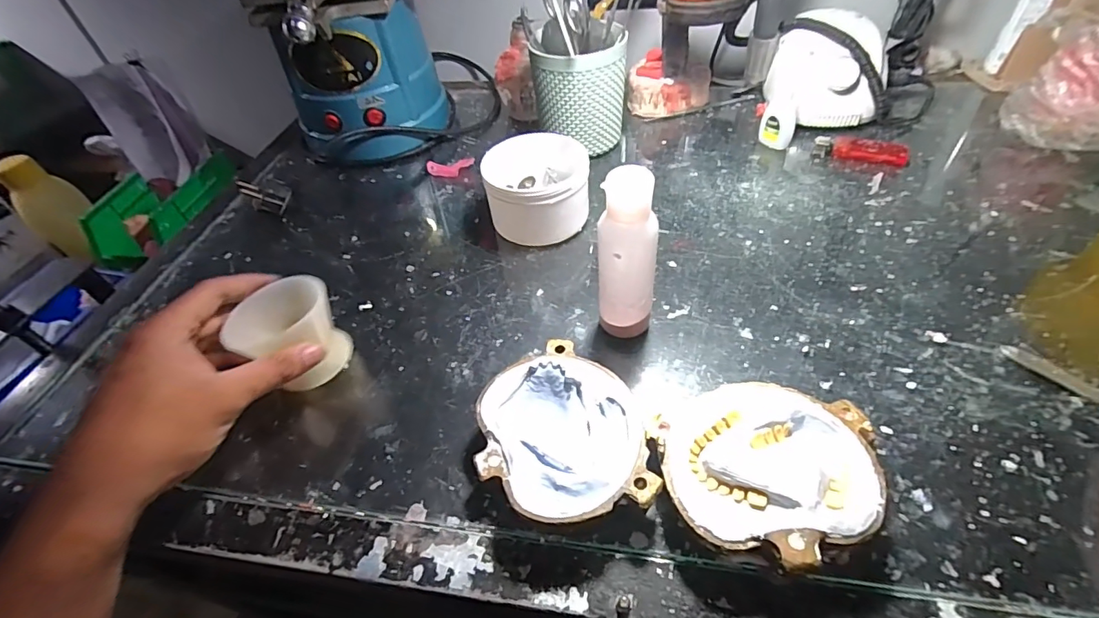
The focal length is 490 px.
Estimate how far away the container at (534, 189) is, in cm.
44.9
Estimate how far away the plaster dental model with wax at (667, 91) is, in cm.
57.3
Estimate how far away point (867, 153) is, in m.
0.480
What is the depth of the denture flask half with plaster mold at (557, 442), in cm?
29.6
